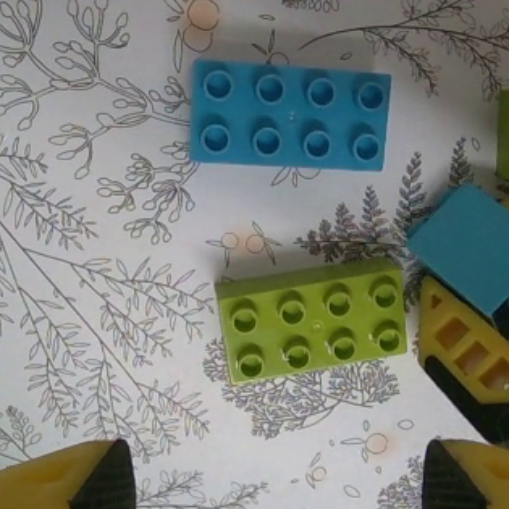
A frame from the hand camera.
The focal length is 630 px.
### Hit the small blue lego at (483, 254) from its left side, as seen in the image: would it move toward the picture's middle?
no

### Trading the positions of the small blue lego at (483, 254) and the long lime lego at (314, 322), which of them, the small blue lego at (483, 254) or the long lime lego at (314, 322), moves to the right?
the long lime lego

